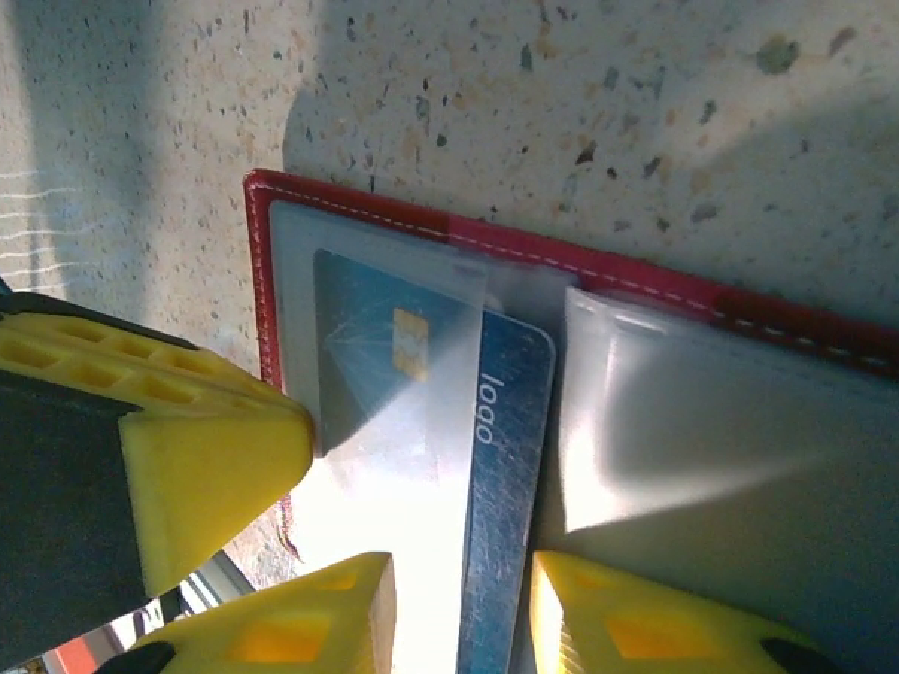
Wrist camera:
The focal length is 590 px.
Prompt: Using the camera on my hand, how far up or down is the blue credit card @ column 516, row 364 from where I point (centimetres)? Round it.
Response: 3 cm up

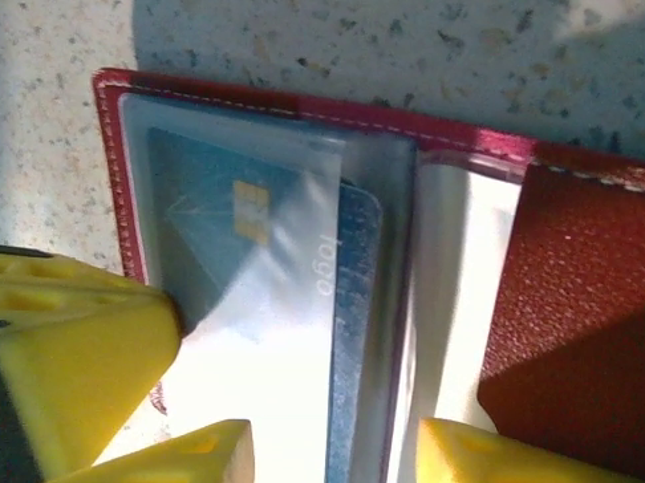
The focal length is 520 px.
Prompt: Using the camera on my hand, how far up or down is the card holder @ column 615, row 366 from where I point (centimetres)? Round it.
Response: 3 cm up

